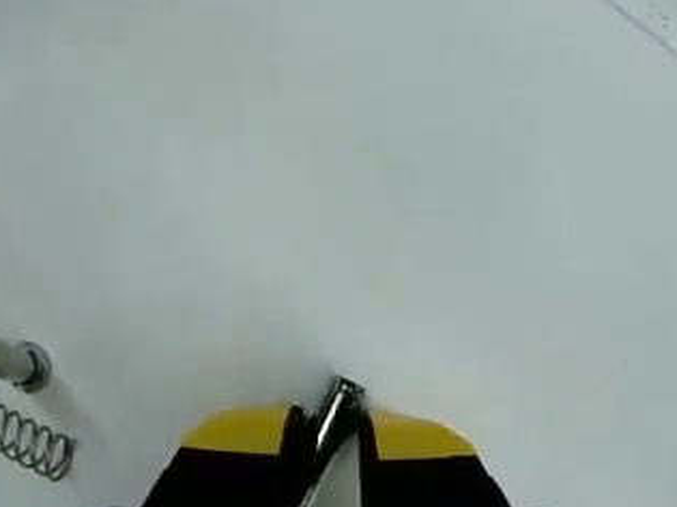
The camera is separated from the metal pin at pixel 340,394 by 5in.
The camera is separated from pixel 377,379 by 5in.
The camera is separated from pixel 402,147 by 6in.
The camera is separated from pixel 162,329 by 5in.
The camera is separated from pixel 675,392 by 6in.
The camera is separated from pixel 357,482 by 5in.
